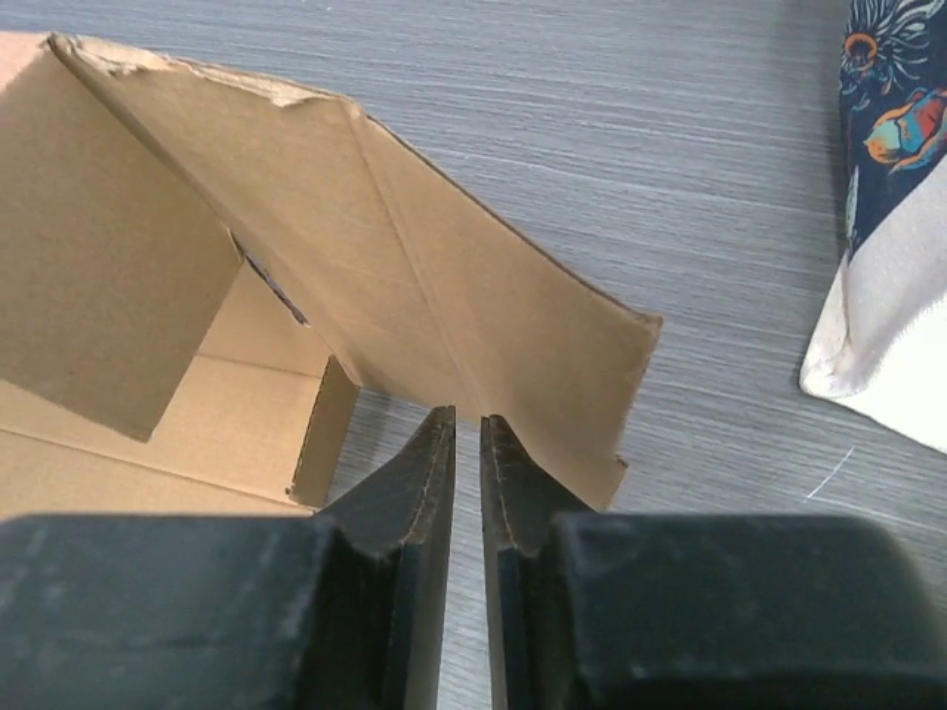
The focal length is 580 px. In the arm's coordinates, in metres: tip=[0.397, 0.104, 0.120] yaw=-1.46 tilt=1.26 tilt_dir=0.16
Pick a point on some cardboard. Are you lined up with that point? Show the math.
Cardboard: at (234, 255)
Where the gripper would land if lowered straight down: (506, 487)
Gap right in the picture ~ -0.055 m
Gap up in the picture ~ 0.038 m
Picture right, in the arm's axes = (cos(yaw), sin(yaw)) = (cos(-1.46), sin(-1.46)) = (0.111, -0.994)
Picture up, in the arm's axes = (-sin(yaw), cos(yaw)) = (0.994, 0.111)
Move = gap right * picture right + gap up * picture up = -0.055 * (0.111, -0.994) + 0.038 * (0.994, 0.111) = (0.032, 0.059) m
New position = tip + move = (0.397, 0.104) + (0.032, 0.059) = (0.429, 0.163) m
Distance to move = sqrt(0.032**2 + 0.059**2) = 0.067 m
Lined up (within 0.02 m)? 0.067 >= 0.02, so no
